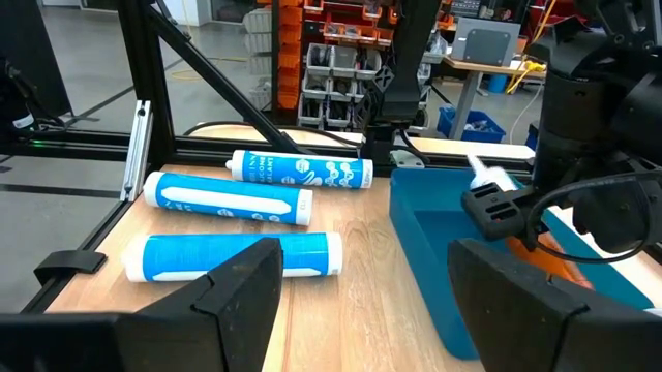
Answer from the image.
If only the gripper can be moved, which way, right or left, should it go in the camera image to line up with the blue tube at (256, 165)?

Left.

As a diptych made by cutting this image in two, which panel omits the blue-and-white tube at (187, 192), left or right?

Right.

Swinging the camera right or left: which one points it more at the blue-and-white tube at (187, 192)?

Left.

